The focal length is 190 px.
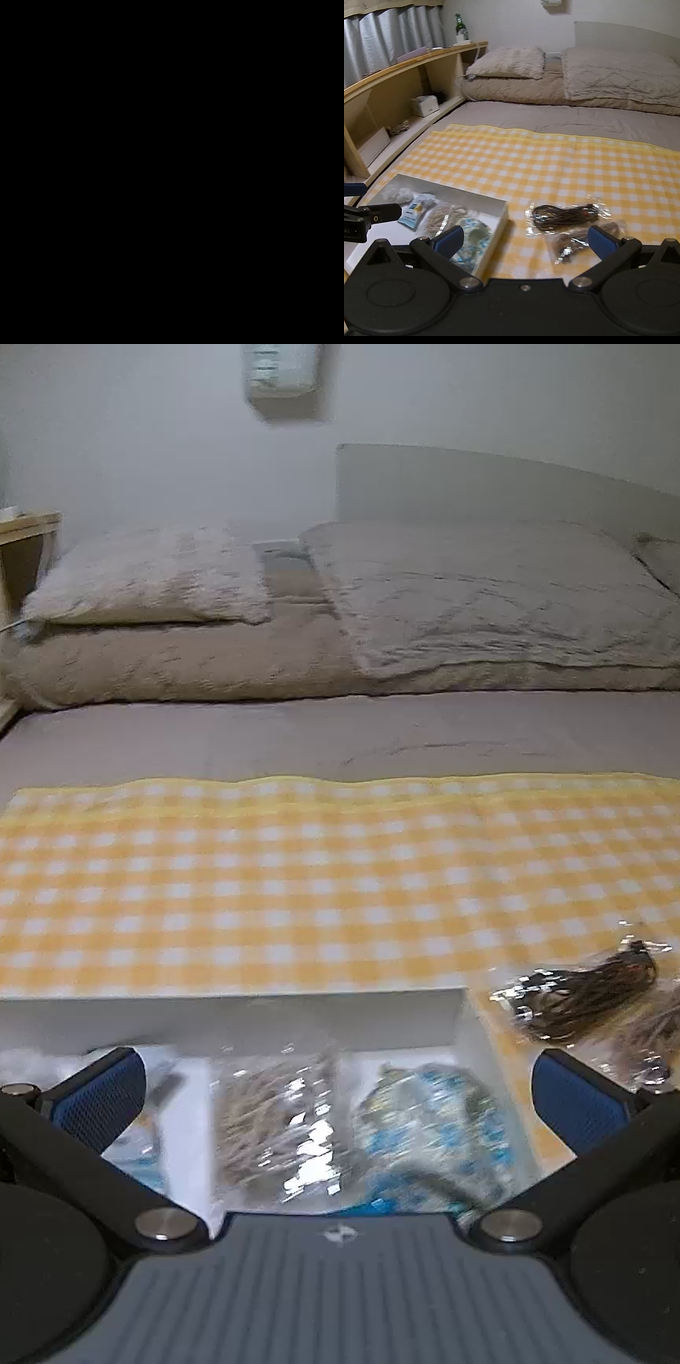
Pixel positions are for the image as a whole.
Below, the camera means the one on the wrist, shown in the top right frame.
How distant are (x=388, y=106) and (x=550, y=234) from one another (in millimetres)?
900

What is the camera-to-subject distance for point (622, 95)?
69.8 centimetres

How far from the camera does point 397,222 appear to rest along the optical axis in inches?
14.60

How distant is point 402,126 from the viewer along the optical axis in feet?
2.375

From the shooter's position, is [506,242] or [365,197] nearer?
[506,242]

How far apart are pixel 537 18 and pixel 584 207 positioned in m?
1.137

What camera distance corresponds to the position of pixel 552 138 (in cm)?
58.6

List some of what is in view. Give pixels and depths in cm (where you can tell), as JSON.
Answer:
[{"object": "shallow white box", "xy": [501, 217], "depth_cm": 31.7}, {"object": "dark cord bag", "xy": [564, 212]}, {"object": "blue patterned bag", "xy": [474, 238], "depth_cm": 28.5}, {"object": "tissue box", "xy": [424, 105], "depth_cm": 80.3}, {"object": "yellow checked cloth", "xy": [574, 165], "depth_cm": 47.3}, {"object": "small blue-white packet", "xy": [413, 212], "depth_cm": 36.9}]

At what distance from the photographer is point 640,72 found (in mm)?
680

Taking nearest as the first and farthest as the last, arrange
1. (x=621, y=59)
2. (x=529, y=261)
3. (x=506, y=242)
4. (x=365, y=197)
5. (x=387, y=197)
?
(x=529, y=261) < (x=506, y=242) < (x=387, y=197) < (x=365, y=197) < (x=621, y=59)

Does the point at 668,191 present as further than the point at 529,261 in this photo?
Yes

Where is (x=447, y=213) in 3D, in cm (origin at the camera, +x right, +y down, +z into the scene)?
(-12.3, 8.5, 34.6)

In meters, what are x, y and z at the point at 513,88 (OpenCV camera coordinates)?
(0.002, -0.375, 0.856)

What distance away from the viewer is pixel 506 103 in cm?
88.3

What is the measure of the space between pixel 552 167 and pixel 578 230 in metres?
0.204

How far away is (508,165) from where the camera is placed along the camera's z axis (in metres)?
0.513

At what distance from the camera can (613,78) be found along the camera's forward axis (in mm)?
705

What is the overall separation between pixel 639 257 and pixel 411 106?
1.073m
